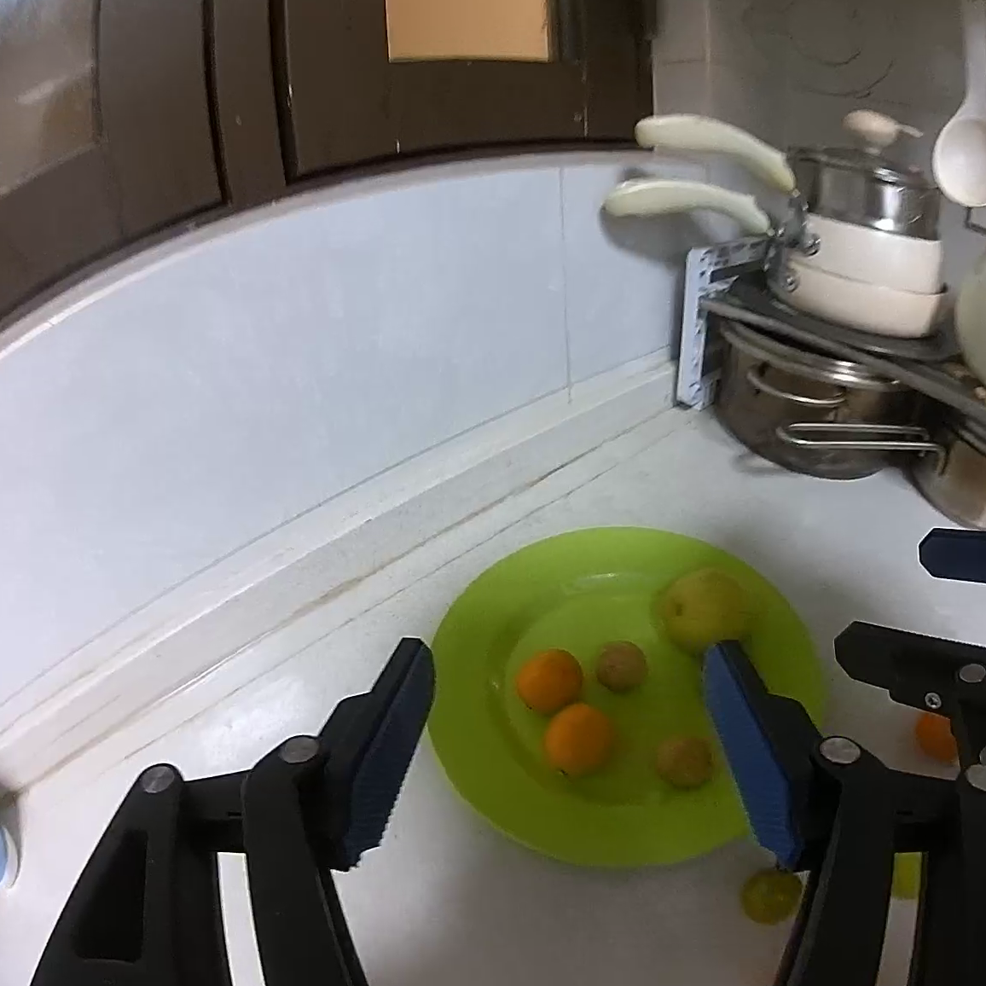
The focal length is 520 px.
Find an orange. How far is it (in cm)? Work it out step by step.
Pixel: (548, 682)
Endpoints: (520, 699), (578, 662)
Span in the image = √((578 − 520)² + (699 − 662)²) = 69 px
Actual span ≈ 3.6 cm
Depth = focal length × actual span ÷ span in the image = 520 × 3.6 ÷ 69 = 27.1 cm
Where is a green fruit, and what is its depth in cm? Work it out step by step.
Pixel: (704, 610)
Endpoints: (662, 625), (746, 594)
Span in the image = √((746 − 662)² + (625 − 594)²) = 90 px
Actual span ≈ 5.0 cm
Depth = focal length × actual span ÷ span in the image = 520 × 5.0 ÷ 90 = 28.9 cm
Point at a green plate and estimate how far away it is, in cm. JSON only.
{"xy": [582, 590], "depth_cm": 33.5}
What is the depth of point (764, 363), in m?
0.397
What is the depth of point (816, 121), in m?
0.383
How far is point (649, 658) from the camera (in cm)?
29.6
